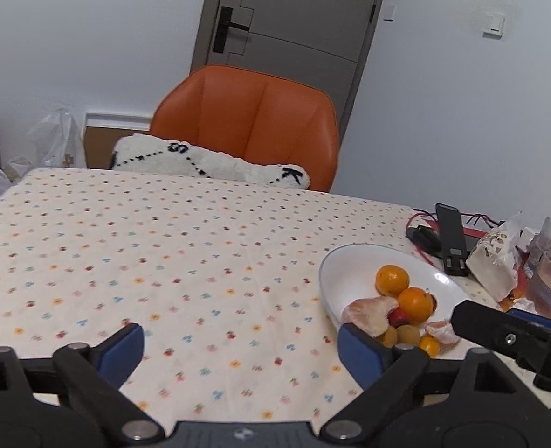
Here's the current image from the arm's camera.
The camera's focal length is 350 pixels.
<question>Calculate the distance from the spot at pixel x=117, y=220 to the spot at pixel x=25, y=112. (in millimetres) Format: JSON</question>
<answer>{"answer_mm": 1545}</answer>
<question>Checking: how far is the spot at pixel x=117, y=220 from my camera right now (millimetres)? Format: JSON</question>
<answer>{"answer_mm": 382}</answer>
<question>Please compute the straight-line distance between the spot at pixel x=290, y=236 and the spot at pixel x=159, y=394. (in millimetres) Format: JSON</question>
<answer>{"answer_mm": 281}</answer>
<question>From the camera's point of view, how much farther is the spot at pixel x=140, y=77 than the spot at pixel x=159, y=394 (millimetres)? Format: JSON</question>
<answer>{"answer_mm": 1264}</answer>
